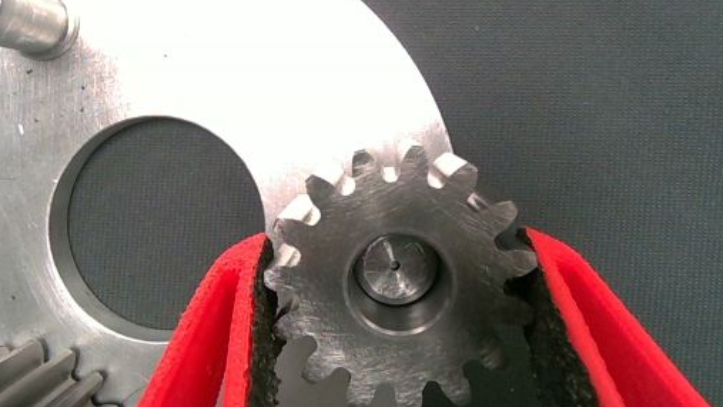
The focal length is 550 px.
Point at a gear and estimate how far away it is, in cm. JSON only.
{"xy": [390, 270], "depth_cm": 8.5}
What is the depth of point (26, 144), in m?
0.126
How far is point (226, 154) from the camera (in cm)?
12.8
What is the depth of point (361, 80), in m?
0.120
